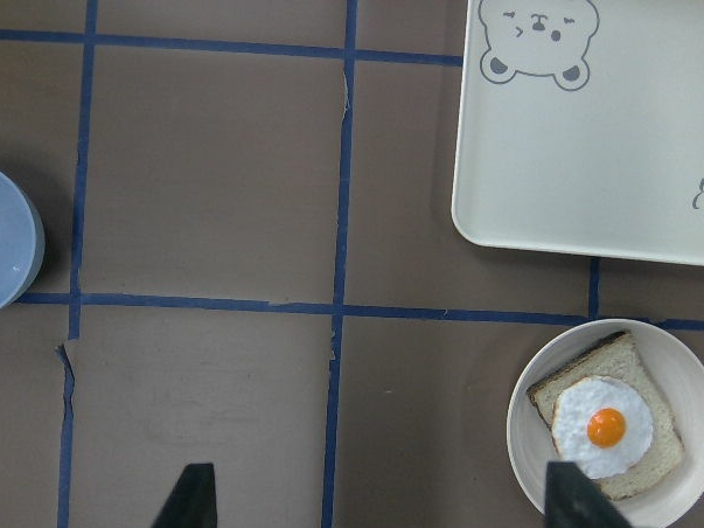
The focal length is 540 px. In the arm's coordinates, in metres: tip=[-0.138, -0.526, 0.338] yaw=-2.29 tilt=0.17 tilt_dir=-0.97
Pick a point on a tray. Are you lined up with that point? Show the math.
Tray: pixel (580, 157)
Going straight down, the gripper lands at: (335, 364)
Gap right in the picture ≈ 0.234 m
Gap up in the picture ≈ 0.190 m
Picture right, in the arm's axes = (cos(yaw), sin(yaw)) = (cos(-2.29), sin(-2.29)) = (-0.659, -0.752)
Picture up, in the arm's axes = (-sin(yaw), cos(yaw)) = (0.752, -0.659)
Move = gap right × picture right + gap up × picture up = 0.234 × (-0.659, -0.752) + 0.190 × (0.752, -0.659) = (-0.011, -0.301) m
New position = tip + move = (-0.138, -0.526) + (-0.011, -0.301) = (-0.149, -0.827) m
Distance to move = √((-0.011)² + (-0.301)²) = 0.301 m
Lined up (within 0.02 m)? 0.301 ≥ 0.02, so no
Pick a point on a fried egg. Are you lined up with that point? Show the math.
Fried egg: pixel (601, 429)
Going straight down, the gripper lands at: (335, 364)
Gap right in the picture ≈ 0.231 m
Gap up in the picture ≈ -0.058 m
Picture right, in the arm's axes = (cos(yaw), sin(yaw)) = (cos(-2.29), sin(-2.29)) = (-0.659, -0.752)
Picture up, in the arm's axes = (-sin(yaw), cos(yaw)) = (0.752, -0.659)
Move = gap right × picture right + gap up × picture up = 0.231 × (-0.659, -0.752) + (-0.058) × (0.752, -0.659) = (-0.196, -0.135) m
New position = tip + move = (-0.138, -0.526) + (-0.196, -0.135) = (-0.334, -0.661) m
Distance to move = √((-0.196)² + (-0.135)²) = 0.238 m
Lined up (within 0.02 m)? 0.238 ≥ 0.02, so no
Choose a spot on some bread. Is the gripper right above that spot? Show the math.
Bread: pixel (614, 356)
Going straight down, the gripper lands at: (335, 364)
Gap right in the picture ≈ 0.252 m
Gap up in the picture ≈ 0.004 m
Picture right, in the arm's axes = (cos(yaw), sin(yaw)) = (cos(-2.29), sin(-2.29)) = (-0.659, -0.752)
Picture up, in the arm's axes = (-sin(yaw), cos(yaw)) = (0.752, -0.659)
Move = gap right × picture right + gap up × picture up = 0.252 × (-0.659, -0.752) + 0.004 × (0.752, -0.659) = (-0.163, -0.192) m
New position = tip + move = (-0.138, -0.526) + (-0.163, -0.192) = (-0.301, -0.718) m
Distance to move = √((-0.163)² + (-0.192)²) = 0.252 m
Lined up (within 0.02 m)? 0.252 ≥ 0.02, so no
